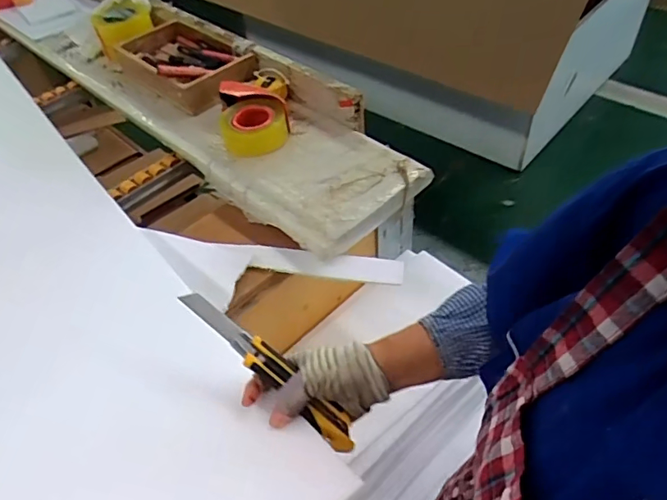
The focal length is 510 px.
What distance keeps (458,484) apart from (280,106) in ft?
2.150

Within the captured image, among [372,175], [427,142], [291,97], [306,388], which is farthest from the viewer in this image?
[427,142]

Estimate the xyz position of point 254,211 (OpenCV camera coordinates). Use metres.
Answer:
(-0.128, -0.062, 0.826)

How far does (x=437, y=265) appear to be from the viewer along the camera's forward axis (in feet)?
3.219

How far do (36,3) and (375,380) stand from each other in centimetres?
137.1

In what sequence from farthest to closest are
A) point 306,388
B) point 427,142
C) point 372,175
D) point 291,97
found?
point 427,142 → point 291,97 → point 372,175 → point 306,388

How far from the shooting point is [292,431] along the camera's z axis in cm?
46.0

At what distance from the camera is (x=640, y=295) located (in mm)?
245

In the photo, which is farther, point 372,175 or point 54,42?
point 54,42

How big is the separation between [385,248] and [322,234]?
1.037 ft

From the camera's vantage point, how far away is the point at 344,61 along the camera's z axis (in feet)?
7.859

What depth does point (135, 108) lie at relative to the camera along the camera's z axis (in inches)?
39.76

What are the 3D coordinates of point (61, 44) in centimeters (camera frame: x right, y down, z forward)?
(-62.8, -47.6, 117.8)

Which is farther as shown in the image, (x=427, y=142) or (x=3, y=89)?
(x=427, y=142)

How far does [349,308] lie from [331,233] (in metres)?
0.227

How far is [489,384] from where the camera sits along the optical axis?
0.404 metres

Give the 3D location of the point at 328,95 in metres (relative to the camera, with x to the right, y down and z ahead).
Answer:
(-0.009, -0.276, 0.908)

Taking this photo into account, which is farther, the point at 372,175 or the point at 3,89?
the point at 3,89

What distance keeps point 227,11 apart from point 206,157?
6.015 feet

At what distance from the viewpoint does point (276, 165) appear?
0.857 metres

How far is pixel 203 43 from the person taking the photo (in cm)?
108.7

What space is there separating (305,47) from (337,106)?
64.53 inches

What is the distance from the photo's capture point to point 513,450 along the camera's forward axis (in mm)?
297
